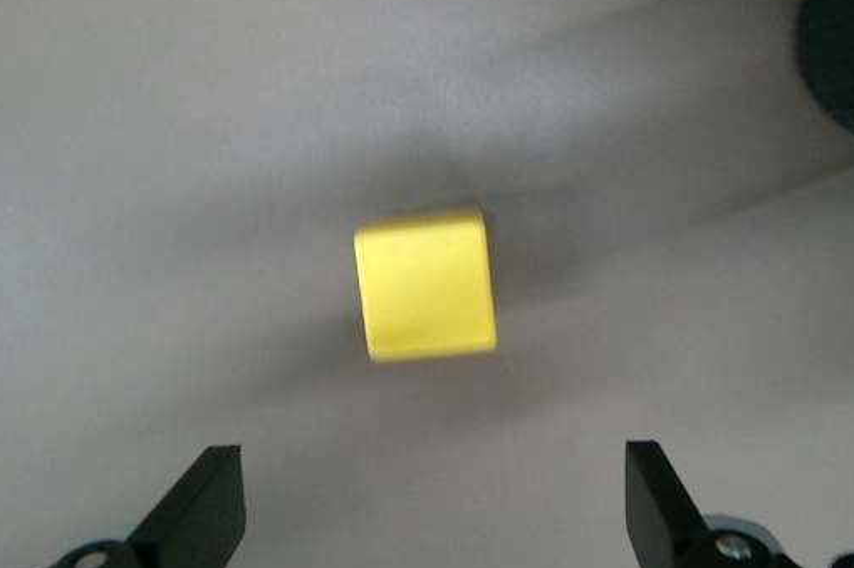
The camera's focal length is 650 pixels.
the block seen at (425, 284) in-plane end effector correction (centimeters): left: 0.8 and up: 2.6
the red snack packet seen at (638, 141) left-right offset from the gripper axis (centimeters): Not visible.
